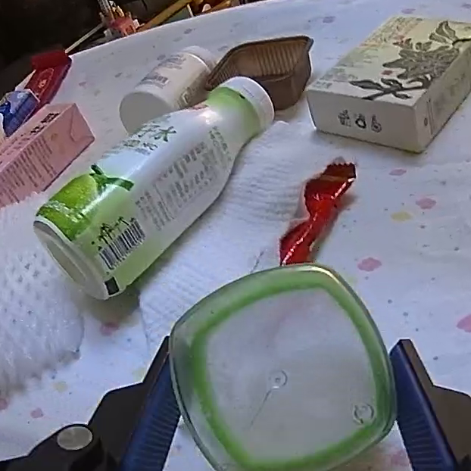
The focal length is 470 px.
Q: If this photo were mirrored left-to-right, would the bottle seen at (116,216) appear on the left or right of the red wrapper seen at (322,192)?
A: Right.
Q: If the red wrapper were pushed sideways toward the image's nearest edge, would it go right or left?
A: Right.
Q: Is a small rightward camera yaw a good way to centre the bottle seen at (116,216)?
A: No.
